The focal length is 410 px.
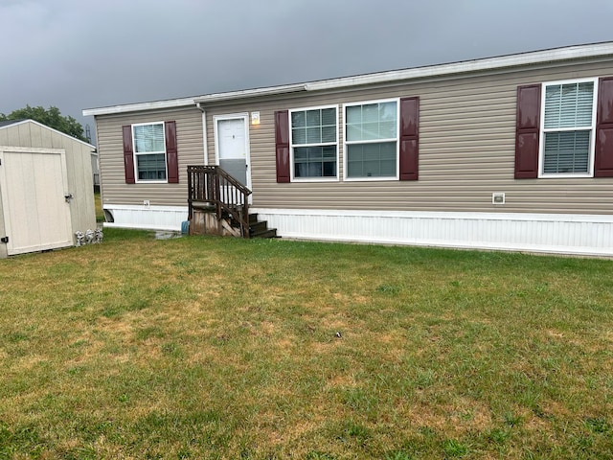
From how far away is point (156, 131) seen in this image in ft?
30.7

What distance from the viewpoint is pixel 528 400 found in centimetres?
221

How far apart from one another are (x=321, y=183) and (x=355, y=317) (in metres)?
4.61

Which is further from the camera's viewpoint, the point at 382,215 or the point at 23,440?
the point at 382,215

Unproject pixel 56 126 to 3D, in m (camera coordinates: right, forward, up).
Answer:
(-29.50, 48.16, 12.24)

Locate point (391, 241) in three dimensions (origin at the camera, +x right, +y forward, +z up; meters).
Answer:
(1.54, 7.42, -0.20)

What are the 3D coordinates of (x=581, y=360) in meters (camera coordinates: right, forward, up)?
(1.80, 2.67, -0.85)

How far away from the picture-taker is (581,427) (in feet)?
6.46

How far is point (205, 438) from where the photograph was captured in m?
1.94

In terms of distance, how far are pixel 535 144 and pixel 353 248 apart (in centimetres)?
321

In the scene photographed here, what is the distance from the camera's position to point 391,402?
223 centimetres

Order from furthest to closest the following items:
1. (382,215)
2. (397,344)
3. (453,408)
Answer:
(382,215) → (397,344) → (453,408)

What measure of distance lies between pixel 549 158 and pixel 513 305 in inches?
138

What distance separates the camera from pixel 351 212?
25.2 ft

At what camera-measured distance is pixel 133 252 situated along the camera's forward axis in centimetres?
676

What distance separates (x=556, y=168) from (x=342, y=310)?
456 cm

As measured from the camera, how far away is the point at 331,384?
2.43 m

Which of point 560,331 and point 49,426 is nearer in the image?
point 49,426

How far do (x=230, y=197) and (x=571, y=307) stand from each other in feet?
20.9

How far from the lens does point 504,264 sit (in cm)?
557

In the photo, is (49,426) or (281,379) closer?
(49,426)

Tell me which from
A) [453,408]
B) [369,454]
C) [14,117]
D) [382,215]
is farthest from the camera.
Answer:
[14,117]

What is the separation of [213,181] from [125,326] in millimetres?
4811
